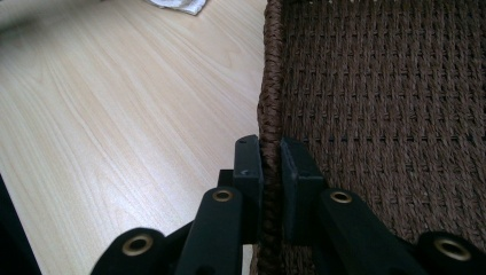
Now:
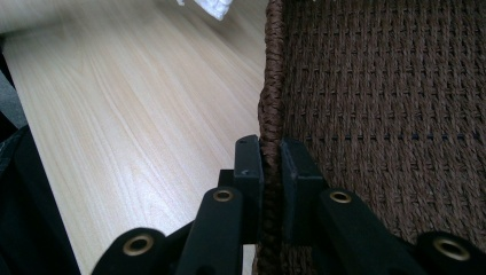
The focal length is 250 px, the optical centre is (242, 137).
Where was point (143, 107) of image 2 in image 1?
[107, 112]
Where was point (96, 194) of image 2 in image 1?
[60, 202]
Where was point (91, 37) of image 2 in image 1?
[50, 45]
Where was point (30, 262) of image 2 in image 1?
out of view
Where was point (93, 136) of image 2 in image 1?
[55, 145]
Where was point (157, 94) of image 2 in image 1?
[120, 98]
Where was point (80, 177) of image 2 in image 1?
[43, 186]
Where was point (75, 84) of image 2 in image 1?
[34, 93]
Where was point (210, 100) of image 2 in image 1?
[173, 101]
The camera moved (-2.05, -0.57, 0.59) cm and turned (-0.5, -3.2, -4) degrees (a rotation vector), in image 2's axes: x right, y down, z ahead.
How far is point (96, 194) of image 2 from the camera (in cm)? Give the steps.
In image 1: (60, 202)
Lens distortion: small
With the camera's turn undone = (60, 202) rotated by (0.5, 3.2, 4) degrees = (77, 185)
Disparity in x = 77 - 96 = -19 px
Pixels from centre = 77 - 242 = -165 px
Depth = (focal length * move right - pixels from centre * move ahead) / disparity = (250 * (-2.05) - (-165) * 0.59) / (-19) = (-512.5 - (-97.35)) / (-19) = -415.15 / (-19) = 21.8 cm
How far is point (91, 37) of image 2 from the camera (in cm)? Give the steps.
In image 1: (50, 45)
Lens distortion: small
With the camera's turn undone = (50, 45) rotated by (0.5, 3.2, 4) degrees = (77, 34)
Disparity in x = 77 - 91 = -14 px
Pixels from centre = 77 - 242 = -165 px
Depth = (focal length * move right - pixels from centre * move ahead) / disparity = (250 * (-2.05) - (-165) * 0.59) / (-14) = (-512.5 - (-97.35)) / (-14) = -415.15 / (-14) = 29.7 cm
